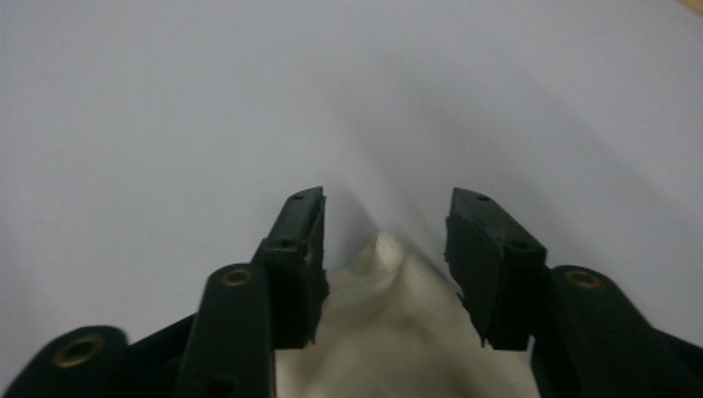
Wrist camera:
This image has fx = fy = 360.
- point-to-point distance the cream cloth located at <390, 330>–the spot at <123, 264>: 91 mm
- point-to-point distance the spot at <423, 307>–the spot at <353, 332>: 18 mm
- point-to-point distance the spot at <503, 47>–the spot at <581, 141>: 48 mm
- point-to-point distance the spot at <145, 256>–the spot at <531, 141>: 137 mm
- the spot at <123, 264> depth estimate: 118 mm
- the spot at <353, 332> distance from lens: 86 mm
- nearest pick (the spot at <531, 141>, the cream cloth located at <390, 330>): The cream cloth located at <390, 330>
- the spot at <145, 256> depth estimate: 119 mm
